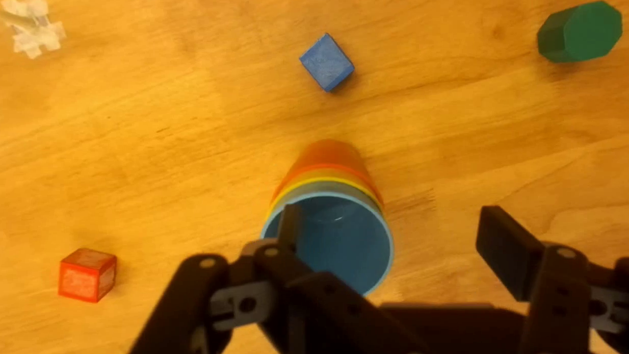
### From where this photo was taken, how far away is the point at 627,22?
28.4 centimeters

### How far is the point at 167,14 from me, looking through this camera?
30.4 centimeters

### The point at 20,50 is how far from the camera?
32.0 centimeters

